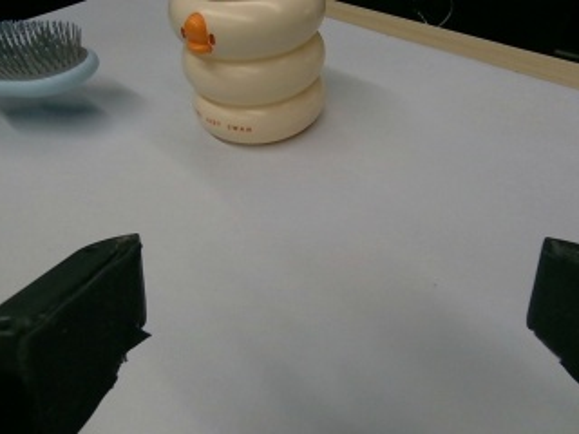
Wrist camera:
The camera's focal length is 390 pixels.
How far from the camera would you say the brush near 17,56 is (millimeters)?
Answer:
304 mm
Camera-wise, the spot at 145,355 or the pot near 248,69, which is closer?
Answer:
the spot at 145,355
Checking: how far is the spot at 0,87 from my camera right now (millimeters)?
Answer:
295 mm
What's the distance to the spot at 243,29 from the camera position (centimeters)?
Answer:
22.9 cm
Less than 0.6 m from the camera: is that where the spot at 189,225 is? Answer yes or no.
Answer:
yes
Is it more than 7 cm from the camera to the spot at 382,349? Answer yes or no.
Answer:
yes
